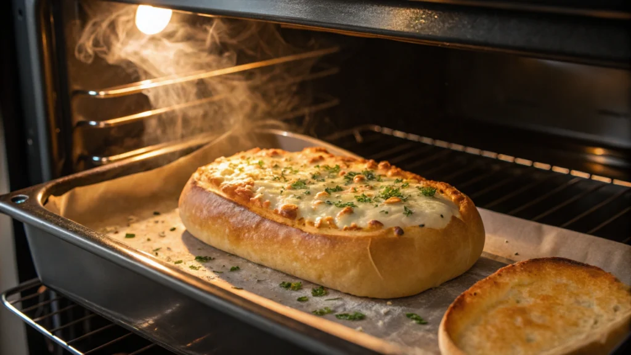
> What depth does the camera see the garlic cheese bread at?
67.8 cm
